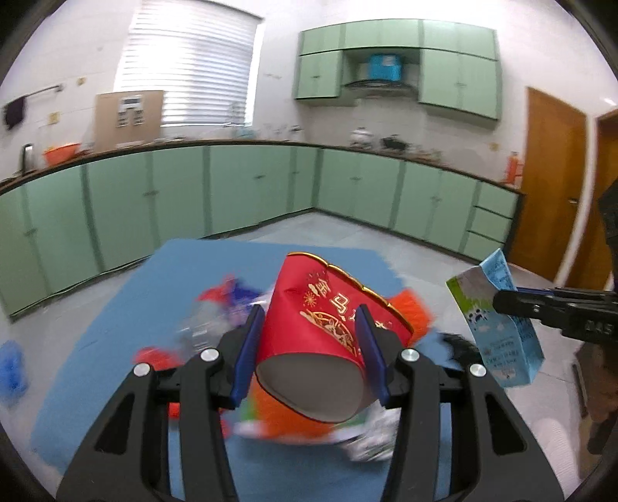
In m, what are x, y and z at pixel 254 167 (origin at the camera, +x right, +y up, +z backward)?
(-0.468, 0.708, -1.807)

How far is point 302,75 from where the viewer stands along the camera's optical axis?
233.1 centimetres

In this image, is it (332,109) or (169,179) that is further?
(332,109)

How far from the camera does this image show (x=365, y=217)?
2379 millimetres

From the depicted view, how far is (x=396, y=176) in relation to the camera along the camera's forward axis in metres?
2.047

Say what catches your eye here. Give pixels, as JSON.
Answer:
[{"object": "blue bag", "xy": [12, 371]}]

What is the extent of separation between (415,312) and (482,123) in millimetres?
2516

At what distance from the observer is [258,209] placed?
6.585 ft

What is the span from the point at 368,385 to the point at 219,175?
176.8cm

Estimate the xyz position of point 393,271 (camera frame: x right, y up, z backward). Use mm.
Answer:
(173, -38, -490)

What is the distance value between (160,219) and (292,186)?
1336 millimetres

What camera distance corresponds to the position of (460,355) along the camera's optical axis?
574 mm

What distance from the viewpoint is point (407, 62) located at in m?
1.905

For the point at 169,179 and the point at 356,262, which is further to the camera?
the point at 169,179

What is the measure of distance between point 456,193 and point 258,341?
2.170m

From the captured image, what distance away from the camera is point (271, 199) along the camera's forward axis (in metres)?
2.095

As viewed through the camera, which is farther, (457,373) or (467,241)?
(467,241)

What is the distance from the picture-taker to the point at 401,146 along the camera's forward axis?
211.0cm
